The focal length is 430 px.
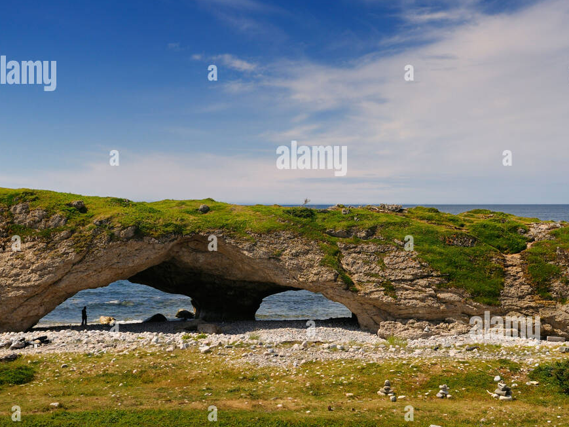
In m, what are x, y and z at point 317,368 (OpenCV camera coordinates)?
(1.68, 7.68, 21.85)

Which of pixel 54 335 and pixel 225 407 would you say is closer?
pixel 225 407

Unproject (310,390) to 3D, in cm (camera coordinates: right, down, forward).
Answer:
(114, 755, 1885)

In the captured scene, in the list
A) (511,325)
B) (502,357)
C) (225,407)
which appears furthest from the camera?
(511,325)

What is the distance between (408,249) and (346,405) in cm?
1498

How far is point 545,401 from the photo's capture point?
1656 cm

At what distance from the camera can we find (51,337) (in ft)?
94.0

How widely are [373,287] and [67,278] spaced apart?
20.5 meters

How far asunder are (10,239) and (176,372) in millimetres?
16437

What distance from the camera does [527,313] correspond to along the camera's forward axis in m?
26.8

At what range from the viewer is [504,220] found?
34.3 m

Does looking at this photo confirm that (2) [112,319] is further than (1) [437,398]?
Yes

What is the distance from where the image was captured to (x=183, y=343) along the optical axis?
86.2 ft

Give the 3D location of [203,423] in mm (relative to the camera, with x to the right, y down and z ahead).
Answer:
(-2621, 6928, 14906)

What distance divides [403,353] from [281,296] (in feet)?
106

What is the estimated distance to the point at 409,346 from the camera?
25.5 metres

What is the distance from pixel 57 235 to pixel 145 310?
19680 mm

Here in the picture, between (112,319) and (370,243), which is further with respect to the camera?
(112,319)

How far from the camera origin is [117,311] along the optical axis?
47.3 metres

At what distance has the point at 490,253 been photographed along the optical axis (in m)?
29.0

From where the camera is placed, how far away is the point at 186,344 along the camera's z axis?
2617cm

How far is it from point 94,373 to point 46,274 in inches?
428

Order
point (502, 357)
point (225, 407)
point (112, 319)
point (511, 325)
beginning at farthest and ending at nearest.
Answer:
point (112, 319), point (511, 325), point (502, 357), point (225, 407)
